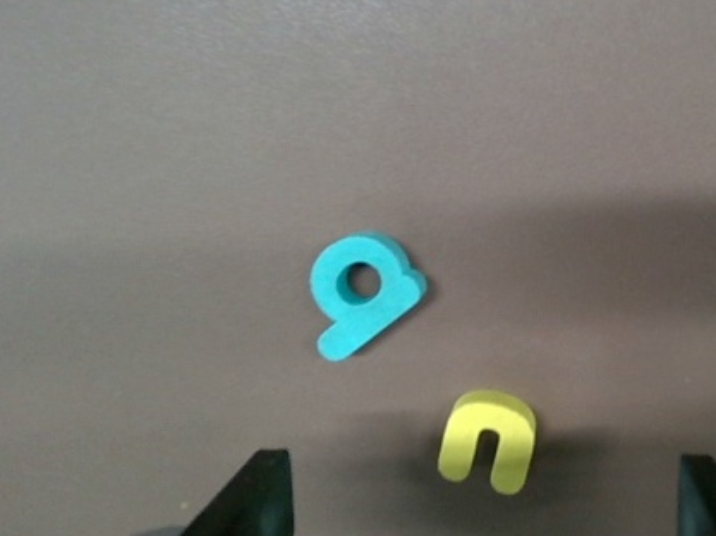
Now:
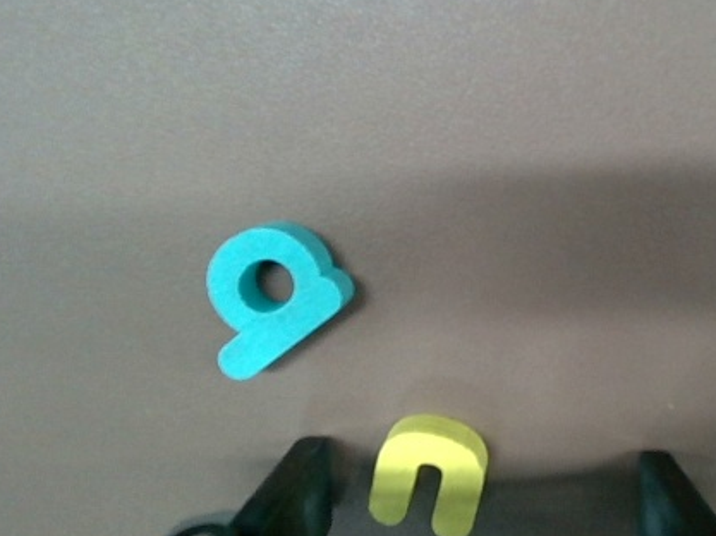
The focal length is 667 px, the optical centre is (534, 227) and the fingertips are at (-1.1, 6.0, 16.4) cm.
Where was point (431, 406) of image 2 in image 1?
[491, 381]
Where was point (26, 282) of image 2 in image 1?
[157, 284]
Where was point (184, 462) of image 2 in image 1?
[284, 433]
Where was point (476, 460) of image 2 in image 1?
[527, 427]
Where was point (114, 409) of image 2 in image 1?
[227, 389]
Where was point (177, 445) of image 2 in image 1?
[279, 418]
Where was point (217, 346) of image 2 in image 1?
[316, 333]
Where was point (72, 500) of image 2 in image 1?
[189, 468]
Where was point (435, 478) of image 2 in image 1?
[493, 441]
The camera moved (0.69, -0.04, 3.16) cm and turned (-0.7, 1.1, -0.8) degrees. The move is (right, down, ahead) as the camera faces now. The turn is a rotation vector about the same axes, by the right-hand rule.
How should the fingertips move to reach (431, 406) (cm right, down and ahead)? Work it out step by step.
In image 1: (491, 381)
Lens distortion: small
Corrected for the turn = (491, 381) rotated by (0.7, -1.1, 0.8) degrees = (476, 372)
Parallax in x = 476 - 431 = 45 px
Pixels from centre = 476 - 534 = -58 px
Depth = (focal length * move right - pixels from centre * move ahead) / parallax = (667 * 0.69 - (-58) * 3.16) / 45 = (460.23 - (-183.28)) / 45 = 643.51 / 45 = 14.3 cm
Right of the camera = (x - centre x) * depth / focal length = (431 - 534) * 14.3 / 667 = -2.2 cm
Down from the camera = (y - centre y) * depth / focal length = (406 - 227) * 14.3 / 667 = 3.8 cm
Offset = (right, down, depth) - fingertips = (-2.2, 3.8, 14.3) - (-1.1, 6.0, 16.4) = (-1.1, -2.2, -2.1) cm
Between the fingers? no
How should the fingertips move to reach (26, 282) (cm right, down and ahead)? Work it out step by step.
In image 1: (157, 284)
Lens distortion: small
Corrected for the turn = (157, 284) rotated by (0.7, -1.1, 0.8) degrees = (140, 271)
Parallax in x = 140 - 26 = 114 px
Pixels from centre = 140 - 534 = -394 px
Depth = (focal length * move right - pixels from centre * move ahead) / parallax = (667 * 0.69 - (-394) * 3.16) / 114 = (460.23 - (-1245.04)) / 114 = 1705.27 / 114 = 15.0 cm
Right of the camera: about -11.6 cm
Down from the camera: about 1.3 cm
Offset = (right, down, depth) - fingertips = (-11.6, 1.3, 15.0) - (-1.1, 6.0, 16.4) = (-10.5, -4.7, -1.4) cm
Between the fingers? no
